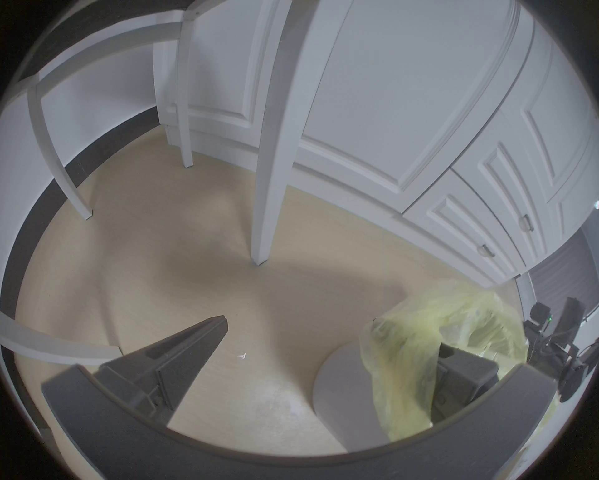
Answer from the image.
the spot at pixel (310, 144)–the spot at pixel (181, 177) distance (centimeters) = 35.5
camera-to-spot at pixel (303, 322) distance (centimeters) = 27.8
the spot at pixel (219, 241) depth from viewpoint (centimeters) = 31.3
measured depth of the spot at pixel (282, 233) (centimeters) = 36.6
sensor-to-spot at pixel (215, 162) distance (centimeters) = 43.2
the spot at pixel (181, 177) range from camera (centimeters) = 37.0
range to the spot at pixel (301, 179) (centimeters) = 43.0
